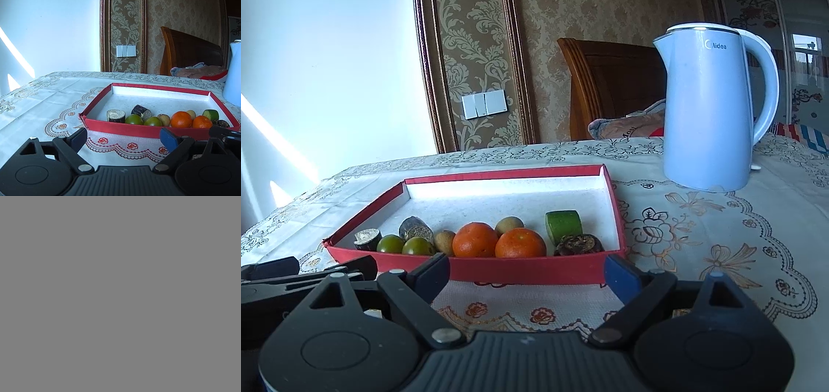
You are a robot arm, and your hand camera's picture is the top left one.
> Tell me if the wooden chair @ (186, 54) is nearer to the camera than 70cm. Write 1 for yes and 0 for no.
0
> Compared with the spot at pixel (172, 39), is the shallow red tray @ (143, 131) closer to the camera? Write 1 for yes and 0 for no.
1
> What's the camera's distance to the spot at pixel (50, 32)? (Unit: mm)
730mm
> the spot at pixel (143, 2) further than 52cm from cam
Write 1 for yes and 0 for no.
1
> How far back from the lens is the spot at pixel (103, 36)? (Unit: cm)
84.8cm
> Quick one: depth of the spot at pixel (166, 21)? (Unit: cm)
113.7cm
